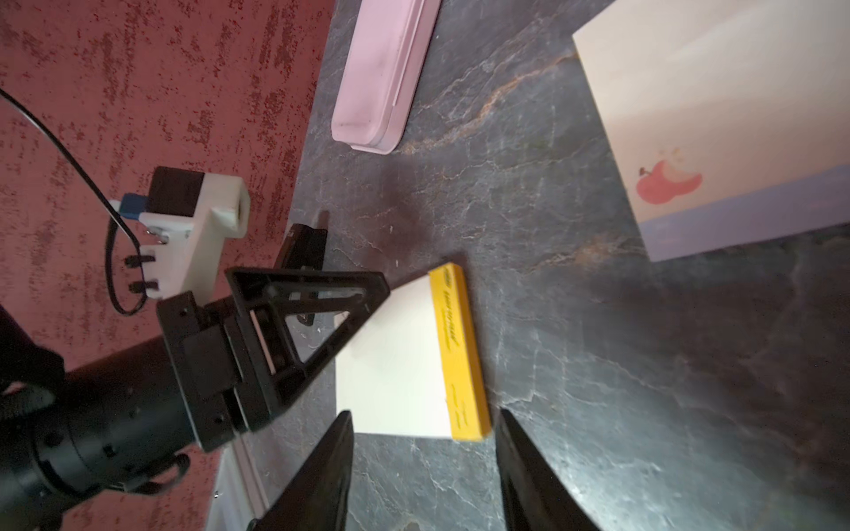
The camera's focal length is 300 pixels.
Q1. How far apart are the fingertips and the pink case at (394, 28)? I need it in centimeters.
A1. 26.1

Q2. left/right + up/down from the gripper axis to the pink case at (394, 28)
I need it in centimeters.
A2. left: 2.2; up: 13.5

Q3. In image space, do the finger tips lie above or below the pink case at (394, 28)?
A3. below

